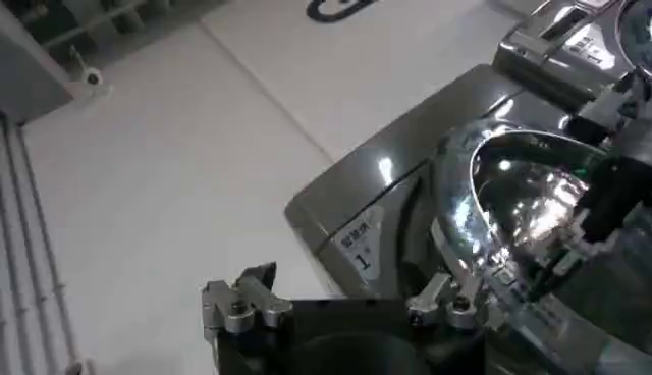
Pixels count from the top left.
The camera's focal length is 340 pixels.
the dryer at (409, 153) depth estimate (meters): 0.76
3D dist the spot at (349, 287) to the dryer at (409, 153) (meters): 0.32
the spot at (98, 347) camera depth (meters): 1.40
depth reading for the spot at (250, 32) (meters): 2.38
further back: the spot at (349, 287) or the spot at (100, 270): spot at (100, 270)
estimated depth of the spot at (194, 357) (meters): 1.33
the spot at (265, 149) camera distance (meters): 1.82
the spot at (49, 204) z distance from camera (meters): 1.82
